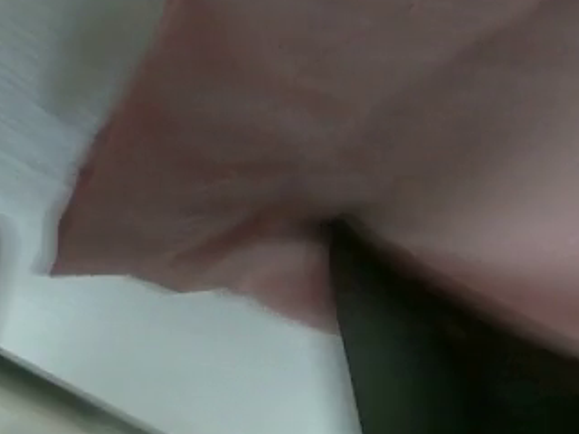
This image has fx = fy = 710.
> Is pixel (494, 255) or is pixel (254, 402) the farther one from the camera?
Pixel (254, 402), it's more distant.
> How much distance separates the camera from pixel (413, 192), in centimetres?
It's about 14.0 centimeters away.
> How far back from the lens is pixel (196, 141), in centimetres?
That's 12.9 centimeters.
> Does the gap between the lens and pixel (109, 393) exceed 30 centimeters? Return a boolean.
false
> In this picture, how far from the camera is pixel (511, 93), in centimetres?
11.8 centimeters from the camera.
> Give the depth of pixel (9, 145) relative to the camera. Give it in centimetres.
I'd estimate 15.0 centimeters.
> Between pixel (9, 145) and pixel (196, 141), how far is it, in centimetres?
Around 5.0 centimeters.
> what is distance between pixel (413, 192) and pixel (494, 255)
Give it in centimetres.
About 2.2 centimeters.
